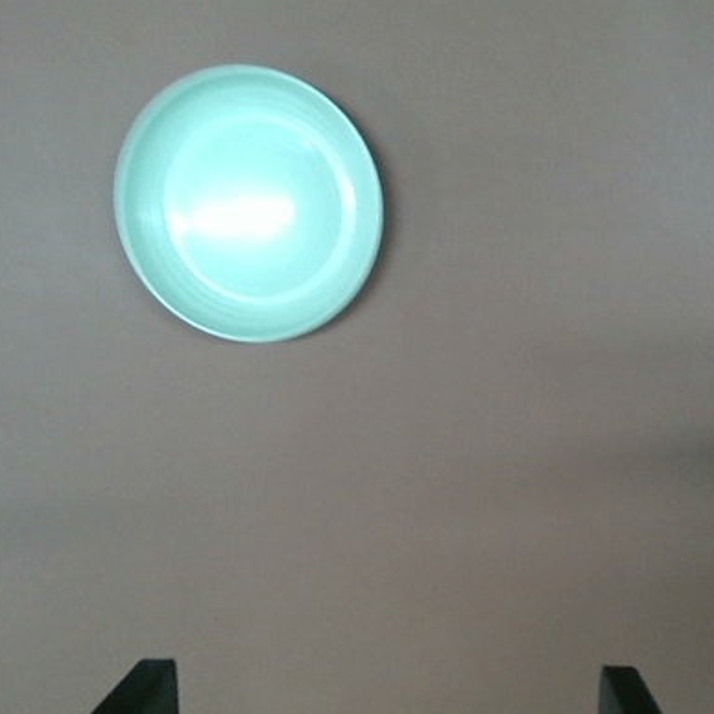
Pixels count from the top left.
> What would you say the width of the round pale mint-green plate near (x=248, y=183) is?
20.3 centimetres.
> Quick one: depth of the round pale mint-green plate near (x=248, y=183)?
55.2 centimetres.
